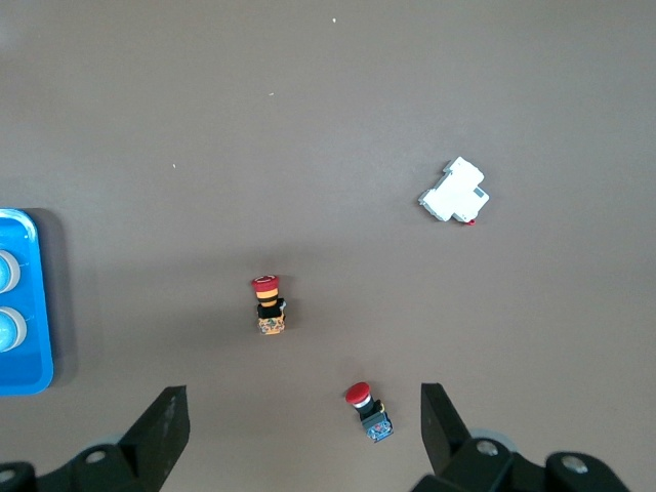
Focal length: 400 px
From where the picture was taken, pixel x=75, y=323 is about 22.6 inches away.
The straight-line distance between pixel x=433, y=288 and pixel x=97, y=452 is 19.7 inches.
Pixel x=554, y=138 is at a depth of 21.0 inches.
